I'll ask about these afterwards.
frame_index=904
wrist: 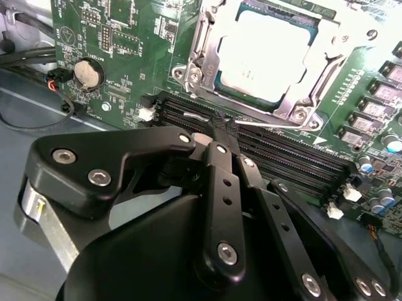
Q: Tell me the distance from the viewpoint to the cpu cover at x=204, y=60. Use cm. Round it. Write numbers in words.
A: fifteen centimetres
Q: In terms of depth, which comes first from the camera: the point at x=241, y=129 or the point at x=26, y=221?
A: the point at x=26, y=221
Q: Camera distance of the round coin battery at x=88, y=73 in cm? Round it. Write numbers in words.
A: eighteen centimetres
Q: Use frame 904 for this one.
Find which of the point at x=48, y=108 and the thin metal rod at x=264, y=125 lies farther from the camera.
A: the point at x=48, y=108
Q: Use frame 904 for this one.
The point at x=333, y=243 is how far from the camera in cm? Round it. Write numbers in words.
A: nine centimetres
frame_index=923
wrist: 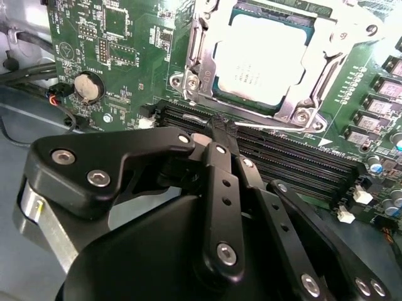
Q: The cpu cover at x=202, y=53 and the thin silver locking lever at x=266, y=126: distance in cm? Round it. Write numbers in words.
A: six centimetres
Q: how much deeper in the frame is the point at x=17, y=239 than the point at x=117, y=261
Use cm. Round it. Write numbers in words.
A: seven centimetres
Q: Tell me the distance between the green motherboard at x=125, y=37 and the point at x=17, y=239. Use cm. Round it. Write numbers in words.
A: thirteen centimetres
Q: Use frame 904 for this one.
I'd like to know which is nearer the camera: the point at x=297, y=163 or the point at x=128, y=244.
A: the point at x=128, y=244
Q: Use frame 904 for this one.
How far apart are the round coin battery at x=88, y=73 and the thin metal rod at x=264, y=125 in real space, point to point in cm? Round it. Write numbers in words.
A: thirteen centimetres
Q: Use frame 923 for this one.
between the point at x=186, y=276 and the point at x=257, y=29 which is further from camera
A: the point at x=257, y=29
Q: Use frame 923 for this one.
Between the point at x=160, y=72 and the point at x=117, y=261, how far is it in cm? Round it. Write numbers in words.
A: thirteen centimetres
